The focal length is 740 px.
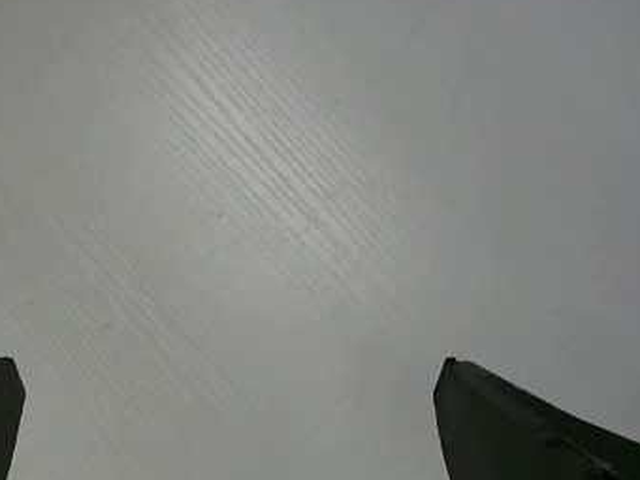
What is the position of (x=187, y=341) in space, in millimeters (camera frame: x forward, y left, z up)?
(335, 61, -47)

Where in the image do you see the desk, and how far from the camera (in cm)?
(249, 106), 36.8 cm

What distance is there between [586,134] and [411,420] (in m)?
0.161

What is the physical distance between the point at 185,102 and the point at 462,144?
13.6 cm

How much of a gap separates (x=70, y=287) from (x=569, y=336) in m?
0.230

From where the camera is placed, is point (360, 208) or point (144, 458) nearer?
point (144, 458)

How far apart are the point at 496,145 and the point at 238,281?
0.458 feet

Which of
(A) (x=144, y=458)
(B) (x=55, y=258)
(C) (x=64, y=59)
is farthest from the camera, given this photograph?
(C) (x=64, y=59)

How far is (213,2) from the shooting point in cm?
38.2

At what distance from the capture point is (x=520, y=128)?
37.3 centimetres

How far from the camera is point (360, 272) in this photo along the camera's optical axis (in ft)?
1.145

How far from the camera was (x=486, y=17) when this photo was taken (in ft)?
1.274

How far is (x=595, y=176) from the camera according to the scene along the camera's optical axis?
369mm

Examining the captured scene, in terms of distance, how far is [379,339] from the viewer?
0.342 meters

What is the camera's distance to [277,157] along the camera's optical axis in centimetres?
36.2

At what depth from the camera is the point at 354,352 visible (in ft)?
1.113

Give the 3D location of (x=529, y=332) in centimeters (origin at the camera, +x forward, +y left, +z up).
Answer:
(34.7, -9.3, -4.2)

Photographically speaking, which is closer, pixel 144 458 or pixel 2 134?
pixel 144 458
